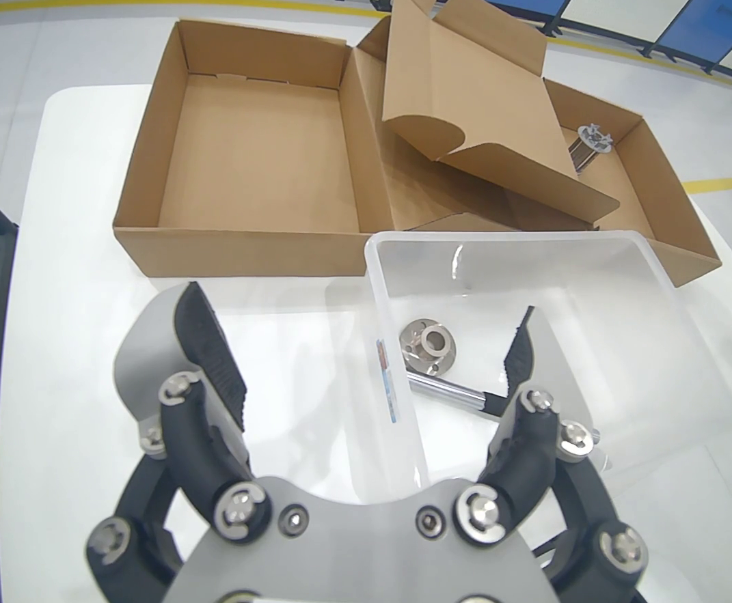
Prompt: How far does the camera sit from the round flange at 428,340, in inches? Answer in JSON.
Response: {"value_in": 12.7}

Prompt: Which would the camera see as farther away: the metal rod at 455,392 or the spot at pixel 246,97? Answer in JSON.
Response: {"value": "spot at pixel 246,97"}

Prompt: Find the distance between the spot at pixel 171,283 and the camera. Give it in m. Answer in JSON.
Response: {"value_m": 0.293}

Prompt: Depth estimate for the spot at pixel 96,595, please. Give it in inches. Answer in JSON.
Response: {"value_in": 7.7}

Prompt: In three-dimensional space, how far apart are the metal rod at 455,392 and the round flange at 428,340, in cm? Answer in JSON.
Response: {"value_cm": 5.3}

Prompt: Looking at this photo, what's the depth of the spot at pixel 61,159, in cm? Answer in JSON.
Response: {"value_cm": 31.1}

